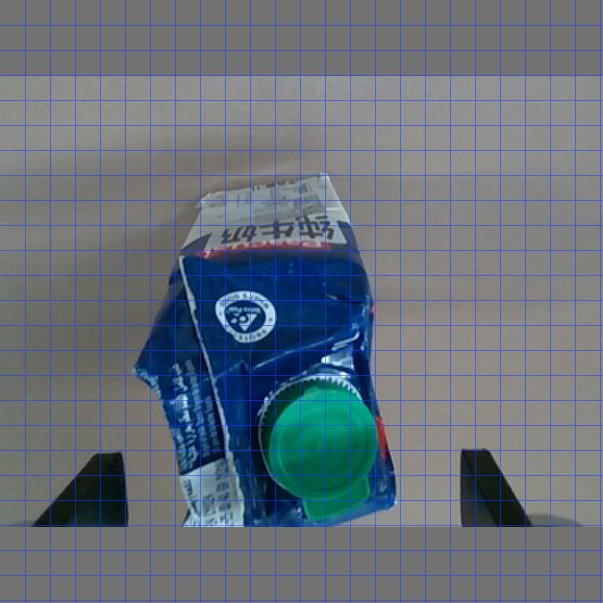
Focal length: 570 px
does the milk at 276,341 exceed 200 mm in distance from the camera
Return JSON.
{"estimate": false}
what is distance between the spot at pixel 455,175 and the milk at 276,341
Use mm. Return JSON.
{"estimate_mm": 215}
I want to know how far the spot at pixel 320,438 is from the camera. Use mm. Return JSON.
{"estimate_mm": 154}
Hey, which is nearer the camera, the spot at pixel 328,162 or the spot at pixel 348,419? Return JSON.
{"estimate": "spot at pixel 348,419"}
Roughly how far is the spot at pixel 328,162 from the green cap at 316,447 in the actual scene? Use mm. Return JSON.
{"estimate_mm": 206}
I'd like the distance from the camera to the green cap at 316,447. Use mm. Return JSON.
{"estimate_mm": 154}
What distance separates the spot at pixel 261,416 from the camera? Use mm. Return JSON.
{"estimate_mm": 155}
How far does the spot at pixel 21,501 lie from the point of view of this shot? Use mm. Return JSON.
{"estimate_mm": 395}
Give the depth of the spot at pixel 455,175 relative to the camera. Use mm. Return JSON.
{"estimate_mm": 328}
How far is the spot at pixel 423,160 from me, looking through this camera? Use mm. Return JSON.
{"estimate_mm": 323}
